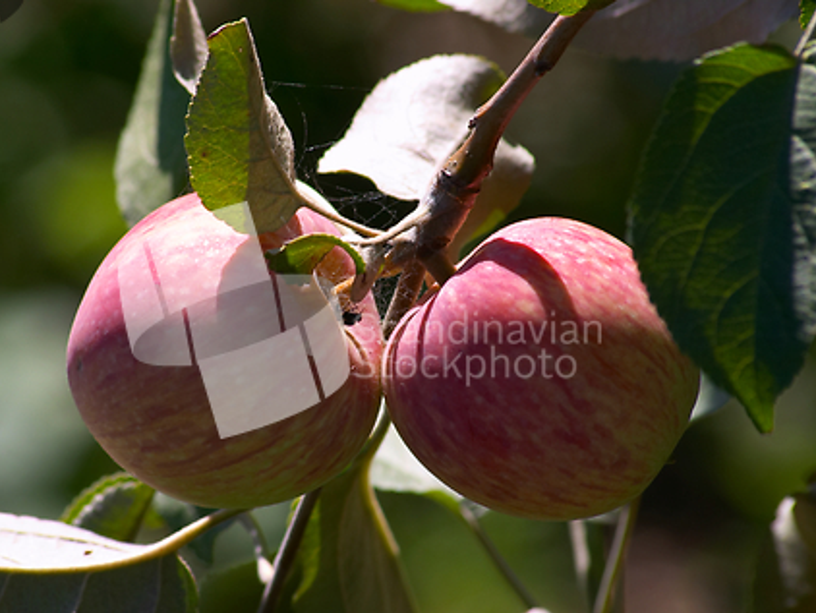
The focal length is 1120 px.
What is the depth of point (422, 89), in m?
0.344
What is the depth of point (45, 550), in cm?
31.7
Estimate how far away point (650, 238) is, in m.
0.217
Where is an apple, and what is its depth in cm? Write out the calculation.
Position in the image: (202, 364)
Opposite edges: (97, 275), (352, 457)
Size in the image = sqrt((352 - 97)^2 + (457 - 275)^2) = 313 px
Actual size: about 7.2 cm
Distance = focal length * actual size / size in the image = 1120 * 7.2 / 313 = 25.8 cm
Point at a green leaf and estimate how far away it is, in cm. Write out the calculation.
Position in the image: (240, 138)
Opposite edges: (221, 28), (256, 233)
Size in the image = sqrt((256 - 221)^2 + (233 - 28)^2) = 208 px
Actual size: about 4.5 cm
Distance = focal length * actual size / size in the image = 1120 * 4.5 / 208 = 24.2 cm
